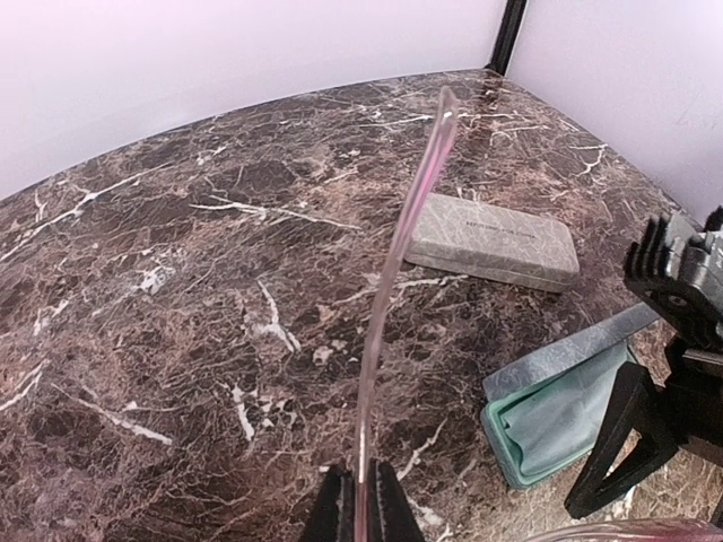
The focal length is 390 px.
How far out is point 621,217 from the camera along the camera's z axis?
1.379 feet

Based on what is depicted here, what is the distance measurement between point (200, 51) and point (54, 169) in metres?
0.249

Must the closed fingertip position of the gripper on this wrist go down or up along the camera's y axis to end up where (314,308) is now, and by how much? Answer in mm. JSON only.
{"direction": "up", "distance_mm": 26}

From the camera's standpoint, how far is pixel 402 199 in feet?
1.276

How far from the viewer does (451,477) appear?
22.3 cm

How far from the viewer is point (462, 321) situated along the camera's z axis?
302 mm

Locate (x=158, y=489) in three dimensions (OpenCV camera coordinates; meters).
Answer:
(-0.123, 0.138, 0.199)

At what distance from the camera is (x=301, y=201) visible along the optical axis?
0.374 meters

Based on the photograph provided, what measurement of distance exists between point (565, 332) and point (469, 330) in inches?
3.67

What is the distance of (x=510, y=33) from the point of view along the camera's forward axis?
671 mm

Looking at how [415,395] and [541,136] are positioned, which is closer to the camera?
[415,395]

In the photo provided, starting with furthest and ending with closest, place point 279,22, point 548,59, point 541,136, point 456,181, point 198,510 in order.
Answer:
point 548,59, point 541,136, point 279,22, point 456,181, point 198,510

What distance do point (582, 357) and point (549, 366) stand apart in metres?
0.026

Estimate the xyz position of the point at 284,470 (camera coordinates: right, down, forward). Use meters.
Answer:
(-0.043, 0.124, 0.219)

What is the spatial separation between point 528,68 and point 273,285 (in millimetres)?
743

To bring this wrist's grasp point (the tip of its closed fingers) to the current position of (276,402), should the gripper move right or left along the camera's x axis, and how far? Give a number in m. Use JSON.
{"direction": "left", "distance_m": 0.053}

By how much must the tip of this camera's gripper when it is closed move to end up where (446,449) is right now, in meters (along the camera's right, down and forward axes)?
(0.060, 0.064, 0.142)

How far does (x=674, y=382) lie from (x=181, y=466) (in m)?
0.291

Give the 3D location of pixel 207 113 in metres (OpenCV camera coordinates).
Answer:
(-0.204, -0.223, 0.488)

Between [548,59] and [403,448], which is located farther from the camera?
[548,59]

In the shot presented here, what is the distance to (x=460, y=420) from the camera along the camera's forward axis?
9.77 inches

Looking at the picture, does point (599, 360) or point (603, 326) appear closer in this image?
point (603, 326)

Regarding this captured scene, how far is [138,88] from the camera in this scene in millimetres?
403

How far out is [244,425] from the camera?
0.770ft

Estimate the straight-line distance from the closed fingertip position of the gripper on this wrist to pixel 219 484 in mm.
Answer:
163

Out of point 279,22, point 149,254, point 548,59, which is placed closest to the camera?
point 149,254

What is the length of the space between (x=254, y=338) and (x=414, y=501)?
16.0cm
